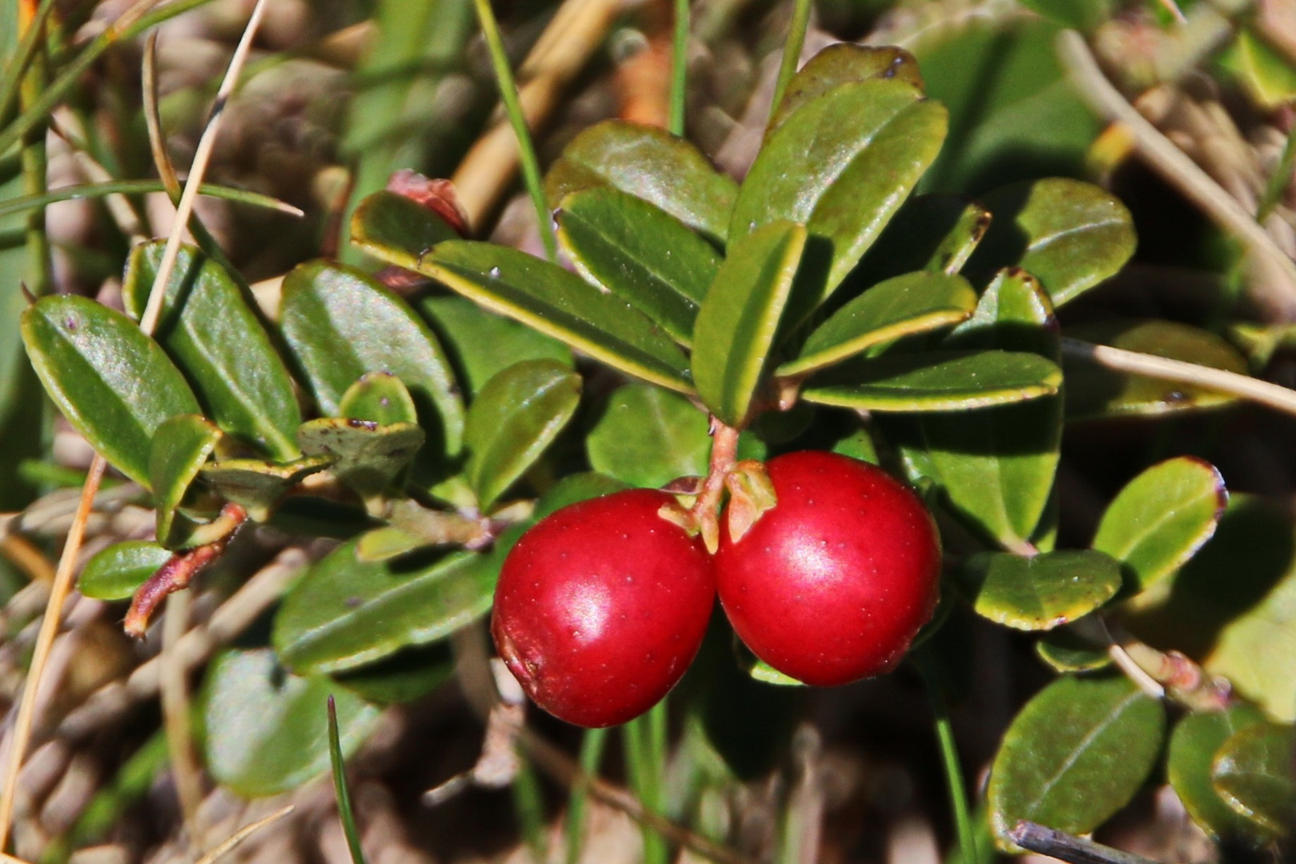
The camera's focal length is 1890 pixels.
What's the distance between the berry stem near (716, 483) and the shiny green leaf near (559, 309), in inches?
about 0.3in

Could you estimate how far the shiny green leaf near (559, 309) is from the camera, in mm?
about 71mm

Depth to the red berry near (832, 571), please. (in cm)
about 6.6cm

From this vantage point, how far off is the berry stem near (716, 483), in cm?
about 7.0cm

